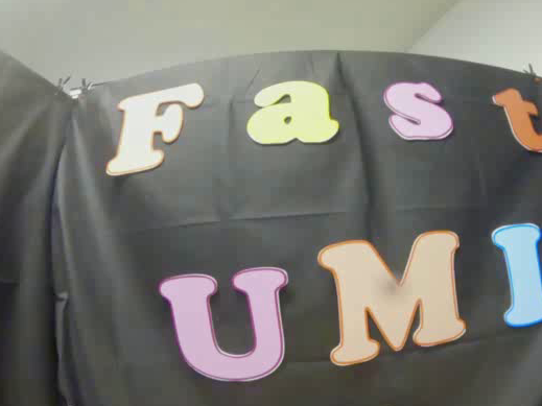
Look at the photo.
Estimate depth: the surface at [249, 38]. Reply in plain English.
The depth is 177.7 cm.
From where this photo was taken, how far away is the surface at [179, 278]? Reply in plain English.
Estimated at 76.0 cm.
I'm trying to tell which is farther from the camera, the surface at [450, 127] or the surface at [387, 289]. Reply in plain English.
The more distant is the surface at [450, 127].
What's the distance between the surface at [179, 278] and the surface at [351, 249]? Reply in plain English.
My estimate is 40.6 cm.
